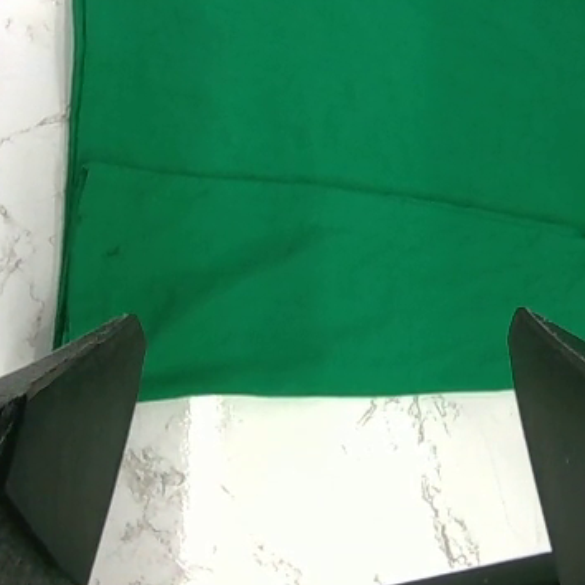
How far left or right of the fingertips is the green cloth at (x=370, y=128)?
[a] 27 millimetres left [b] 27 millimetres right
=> b
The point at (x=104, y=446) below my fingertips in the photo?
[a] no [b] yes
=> b
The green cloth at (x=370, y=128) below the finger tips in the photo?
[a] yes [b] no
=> b
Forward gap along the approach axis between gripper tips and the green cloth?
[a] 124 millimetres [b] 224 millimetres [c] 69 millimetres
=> b
